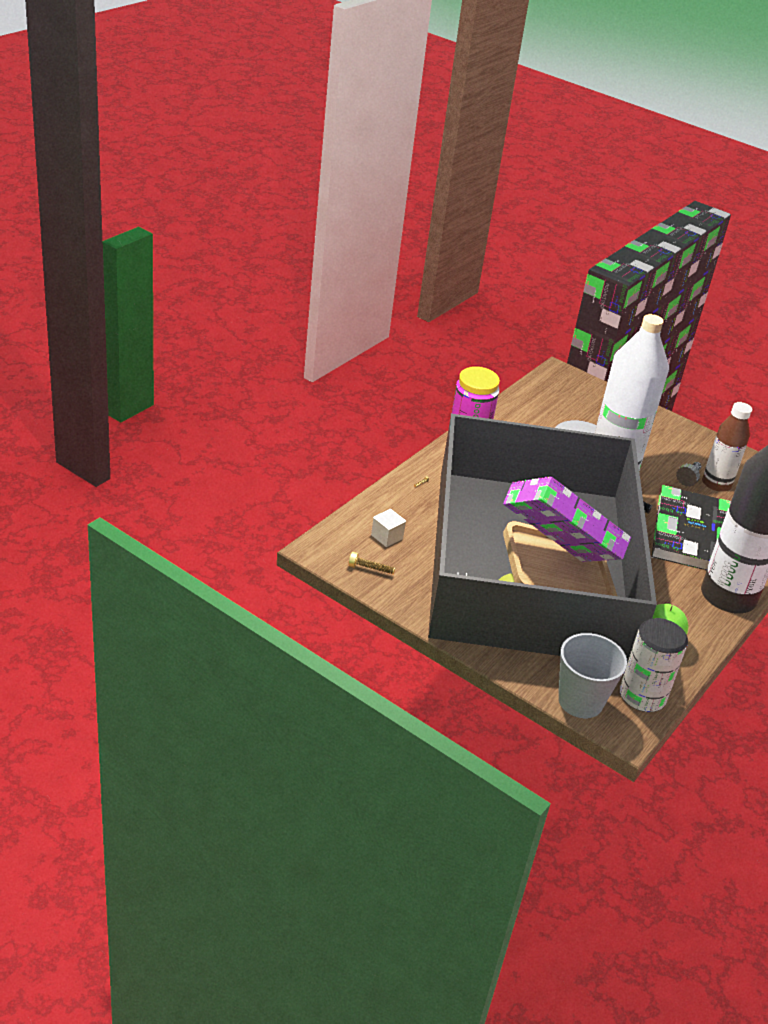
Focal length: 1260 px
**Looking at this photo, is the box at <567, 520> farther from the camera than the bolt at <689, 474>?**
no

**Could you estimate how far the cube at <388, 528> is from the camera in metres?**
1.92

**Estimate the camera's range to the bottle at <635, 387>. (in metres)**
1.98

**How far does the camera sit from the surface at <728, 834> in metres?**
2.73

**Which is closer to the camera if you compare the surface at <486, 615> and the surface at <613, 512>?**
surface at <486, 615>

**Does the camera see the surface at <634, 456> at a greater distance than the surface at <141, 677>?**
yes

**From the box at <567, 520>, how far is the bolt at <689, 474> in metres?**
0.46

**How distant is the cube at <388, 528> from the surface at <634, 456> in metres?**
0.41

